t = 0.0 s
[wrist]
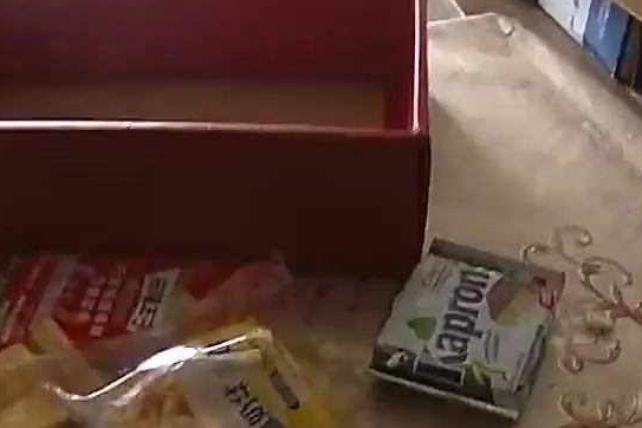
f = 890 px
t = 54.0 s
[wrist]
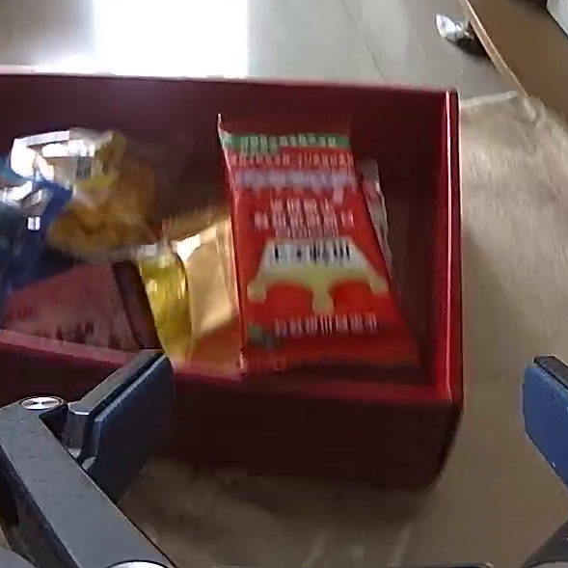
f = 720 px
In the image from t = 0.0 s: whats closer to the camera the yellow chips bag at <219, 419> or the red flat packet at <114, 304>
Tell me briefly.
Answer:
The yellow chips bag, I think.
